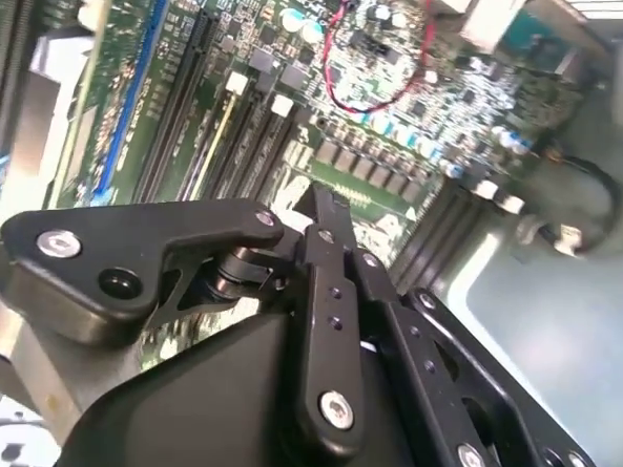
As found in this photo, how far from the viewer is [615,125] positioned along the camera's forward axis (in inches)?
6.82

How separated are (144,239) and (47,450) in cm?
28.7

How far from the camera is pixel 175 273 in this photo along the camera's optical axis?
94mm

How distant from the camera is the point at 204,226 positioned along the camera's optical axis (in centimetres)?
9.6

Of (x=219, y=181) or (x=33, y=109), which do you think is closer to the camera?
(x=33, y=109)

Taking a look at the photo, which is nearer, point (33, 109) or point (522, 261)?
point (33, 109)

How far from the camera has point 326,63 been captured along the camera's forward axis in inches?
6.79

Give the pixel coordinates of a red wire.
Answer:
(327, 64)

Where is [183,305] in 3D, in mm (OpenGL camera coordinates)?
(-31, -18, -100)

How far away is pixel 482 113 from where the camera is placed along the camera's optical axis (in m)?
0.21

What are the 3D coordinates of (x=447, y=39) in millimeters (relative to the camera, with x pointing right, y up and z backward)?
(62, 89, -189)

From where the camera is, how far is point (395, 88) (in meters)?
0.20

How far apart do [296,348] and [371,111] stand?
0.14 meters

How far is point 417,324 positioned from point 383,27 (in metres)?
0.14

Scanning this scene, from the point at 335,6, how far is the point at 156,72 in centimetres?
8.1

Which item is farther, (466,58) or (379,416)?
(466,58)

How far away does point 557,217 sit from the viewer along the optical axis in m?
0.21

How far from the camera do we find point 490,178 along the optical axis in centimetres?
22.5
